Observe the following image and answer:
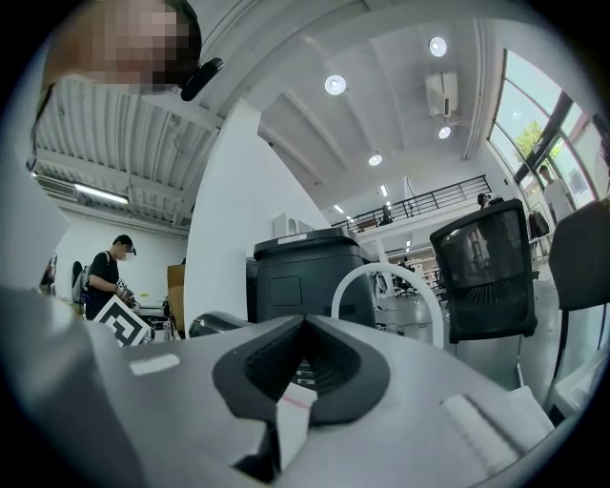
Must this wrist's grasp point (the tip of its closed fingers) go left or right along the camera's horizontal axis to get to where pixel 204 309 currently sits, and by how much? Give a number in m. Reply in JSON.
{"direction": "left", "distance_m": 0.385}

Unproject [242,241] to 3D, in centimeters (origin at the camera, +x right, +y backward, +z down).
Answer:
(-30.6, -67.1, -0.7)

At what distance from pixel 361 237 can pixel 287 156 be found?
15.154 feet

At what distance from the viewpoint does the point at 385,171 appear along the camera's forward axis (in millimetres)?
5632

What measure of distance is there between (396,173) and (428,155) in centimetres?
169.6

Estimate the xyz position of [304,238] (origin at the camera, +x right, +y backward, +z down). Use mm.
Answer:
(-2, -560, -17)

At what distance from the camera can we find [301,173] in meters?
6.50

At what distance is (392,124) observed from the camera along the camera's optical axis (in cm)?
400.9

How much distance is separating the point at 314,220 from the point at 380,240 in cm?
362.8

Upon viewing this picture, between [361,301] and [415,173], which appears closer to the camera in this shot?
[361,301]

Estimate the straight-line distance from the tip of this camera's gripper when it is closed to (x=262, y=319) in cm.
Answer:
61.9

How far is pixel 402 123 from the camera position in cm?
382.5

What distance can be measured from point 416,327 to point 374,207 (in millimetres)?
6755

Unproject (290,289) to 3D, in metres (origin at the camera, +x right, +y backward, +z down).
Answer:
(-0.063, -0.589, 0.195)

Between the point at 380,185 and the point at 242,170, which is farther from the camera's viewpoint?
the point at 380,185

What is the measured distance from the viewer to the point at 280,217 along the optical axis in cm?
212.0

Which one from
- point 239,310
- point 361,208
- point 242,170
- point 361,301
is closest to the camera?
point 361,301

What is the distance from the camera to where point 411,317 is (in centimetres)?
221.9

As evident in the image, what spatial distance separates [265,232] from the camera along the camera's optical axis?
204.4cm

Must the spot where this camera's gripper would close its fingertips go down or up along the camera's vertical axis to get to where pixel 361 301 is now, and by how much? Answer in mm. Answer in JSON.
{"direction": "down", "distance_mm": 174}

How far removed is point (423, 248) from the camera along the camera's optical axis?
19.346 feet

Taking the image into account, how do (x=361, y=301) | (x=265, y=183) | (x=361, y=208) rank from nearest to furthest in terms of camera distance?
1. (x=361, y=301)
2. (x=265, y=183)
3. (x=361, y=208)

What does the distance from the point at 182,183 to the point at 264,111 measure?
3.89m

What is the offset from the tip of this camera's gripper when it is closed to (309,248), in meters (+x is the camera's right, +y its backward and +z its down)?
(0.024, -0.497, -0.031)

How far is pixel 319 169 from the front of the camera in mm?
6330

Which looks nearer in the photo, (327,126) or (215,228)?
(215,228)

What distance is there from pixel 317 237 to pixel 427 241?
27.196 ft
